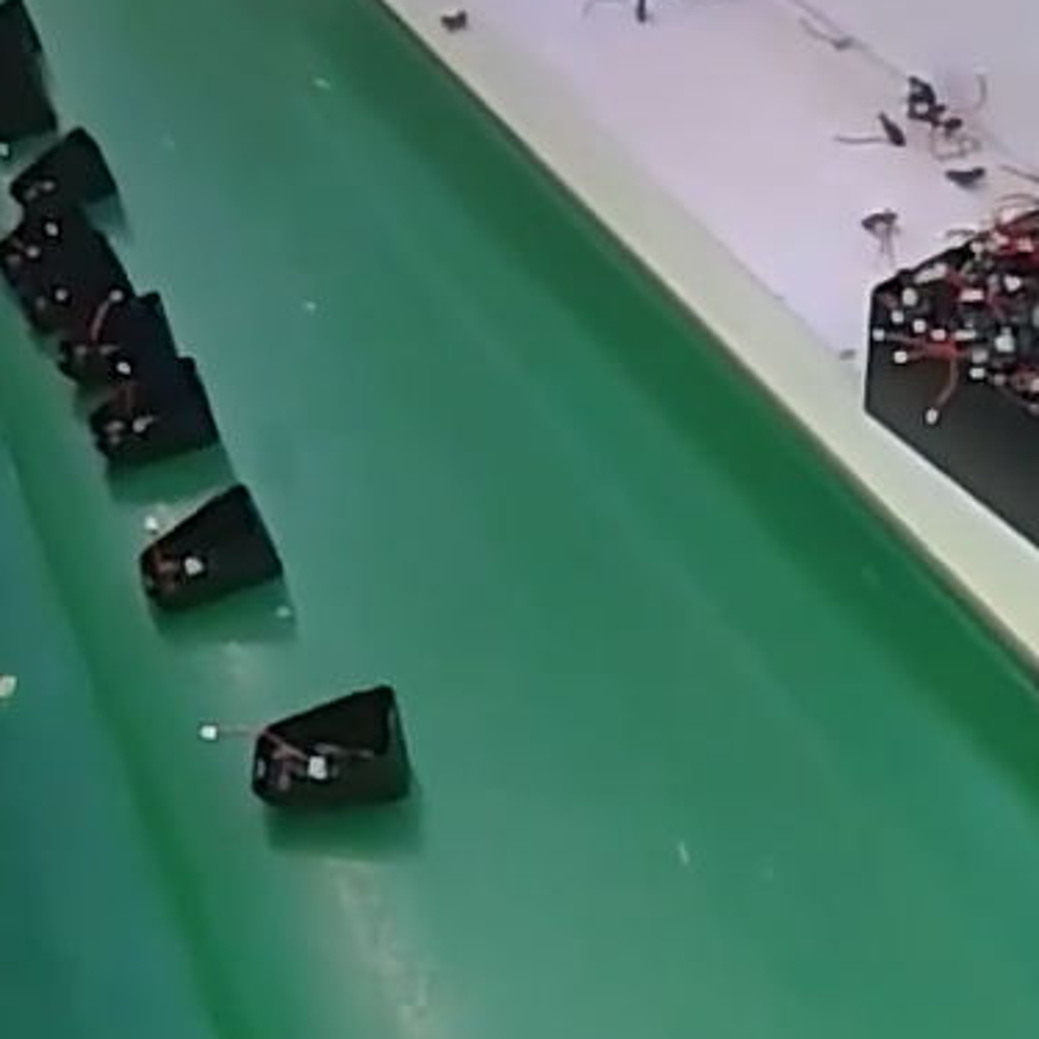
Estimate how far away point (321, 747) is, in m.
0.70
